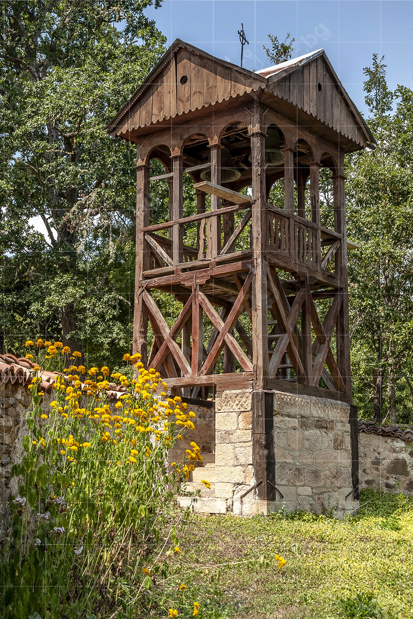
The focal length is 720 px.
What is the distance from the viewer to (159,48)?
721 inches

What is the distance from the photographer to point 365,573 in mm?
6441

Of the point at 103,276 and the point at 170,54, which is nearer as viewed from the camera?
the point at 170,54

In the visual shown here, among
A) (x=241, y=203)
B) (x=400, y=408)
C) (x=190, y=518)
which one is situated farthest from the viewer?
(x=400, y=408)

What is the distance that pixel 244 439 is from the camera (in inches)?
373

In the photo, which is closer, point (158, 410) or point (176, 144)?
point (158, 410)

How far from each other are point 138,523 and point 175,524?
1033 millimetres

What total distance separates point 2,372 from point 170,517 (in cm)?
177

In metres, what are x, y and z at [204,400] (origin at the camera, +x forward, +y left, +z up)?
(12.31, 0.04, -1.55)

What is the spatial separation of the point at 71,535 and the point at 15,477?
63 centimetres

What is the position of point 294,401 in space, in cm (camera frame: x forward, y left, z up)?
(1000, -122, -128)

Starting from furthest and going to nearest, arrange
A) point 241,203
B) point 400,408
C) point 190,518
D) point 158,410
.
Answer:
1. point 400,408
2. point 241,203
3. point 190,518
4. point 158,410

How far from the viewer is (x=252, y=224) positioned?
10.4m

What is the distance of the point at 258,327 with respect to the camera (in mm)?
9835

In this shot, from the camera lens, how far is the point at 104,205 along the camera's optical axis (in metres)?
16.5

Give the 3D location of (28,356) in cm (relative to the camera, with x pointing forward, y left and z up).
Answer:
(530, 130, -34)

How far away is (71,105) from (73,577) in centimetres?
1392

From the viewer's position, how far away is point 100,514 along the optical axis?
4.54m

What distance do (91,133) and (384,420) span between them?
9.93 m

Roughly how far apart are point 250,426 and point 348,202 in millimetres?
10411

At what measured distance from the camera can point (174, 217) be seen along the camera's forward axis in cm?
1138

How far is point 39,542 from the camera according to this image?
13.5ft

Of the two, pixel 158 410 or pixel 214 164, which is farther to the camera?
pixel 214 164
